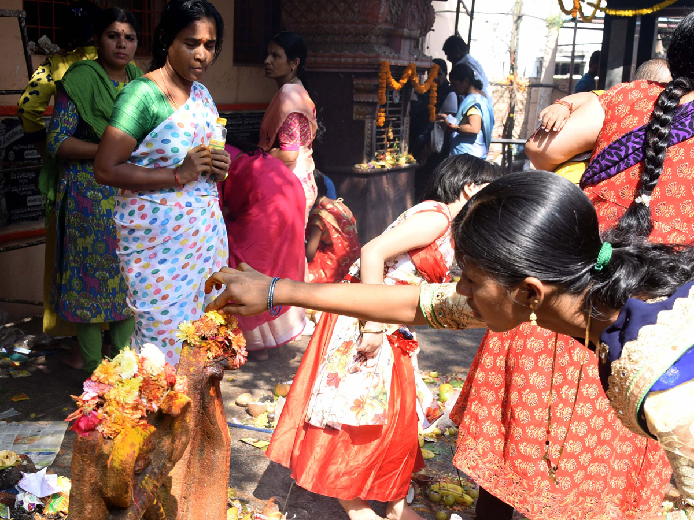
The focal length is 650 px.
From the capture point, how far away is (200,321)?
1993 millimetres

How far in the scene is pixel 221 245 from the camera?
134 inches

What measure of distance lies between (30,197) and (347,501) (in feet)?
11.9

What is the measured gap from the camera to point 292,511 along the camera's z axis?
3.08 m

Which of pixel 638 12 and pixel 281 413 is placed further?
pixel 638 12

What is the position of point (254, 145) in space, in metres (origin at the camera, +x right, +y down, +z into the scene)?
(-0.68, -0.84, 4.81)

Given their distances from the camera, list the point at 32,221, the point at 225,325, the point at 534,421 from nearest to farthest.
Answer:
the point at 225,325 < the point at 534,421 < the point at 32,221

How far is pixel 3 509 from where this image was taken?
2.72 m

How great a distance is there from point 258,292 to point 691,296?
1158mm

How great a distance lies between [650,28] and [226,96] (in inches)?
250

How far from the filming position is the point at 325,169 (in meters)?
7.23

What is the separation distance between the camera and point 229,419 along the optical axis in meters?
3.92

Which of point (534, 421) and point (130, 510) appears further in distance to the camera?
point (534, 421)

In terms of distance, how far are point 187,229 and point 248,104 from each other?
12.7ft

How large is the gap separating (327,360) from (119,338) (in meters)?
1.68

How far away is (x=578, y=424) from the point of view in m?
2.40

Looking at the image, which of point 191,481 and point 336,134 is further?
point 336,134

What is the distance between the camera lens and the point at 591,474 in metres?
2.41

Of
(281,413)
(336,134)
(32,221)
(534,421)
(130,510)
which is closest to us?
(130,510)

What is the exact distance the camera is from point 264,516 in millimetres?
2910

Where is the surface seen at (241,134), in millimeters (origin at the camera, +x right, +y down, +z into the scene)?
(-1073, -1273, 6633)

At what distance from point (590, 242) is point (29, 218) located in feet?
15.4

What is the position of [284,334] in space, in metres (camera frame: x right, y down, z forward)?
(-0.47, 0.56, 4.92)
